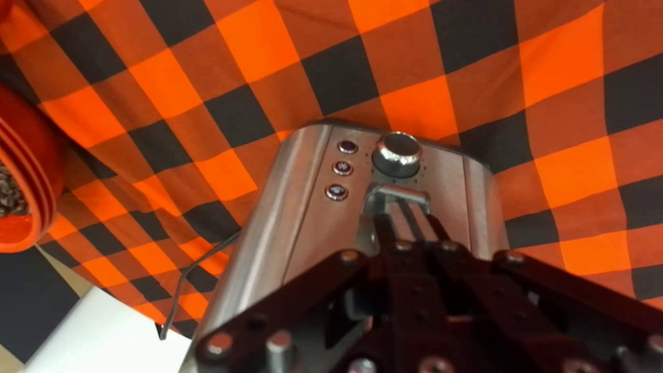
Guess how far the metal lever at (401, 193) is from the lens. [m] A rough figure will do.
0.19 m
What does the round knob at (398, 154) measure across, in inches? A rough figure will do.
1 in
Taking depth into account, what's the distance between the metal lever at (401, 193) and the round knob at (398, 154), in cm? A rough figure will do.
3 cm
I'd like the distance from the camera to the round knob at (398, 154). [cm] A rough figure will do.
21 cm
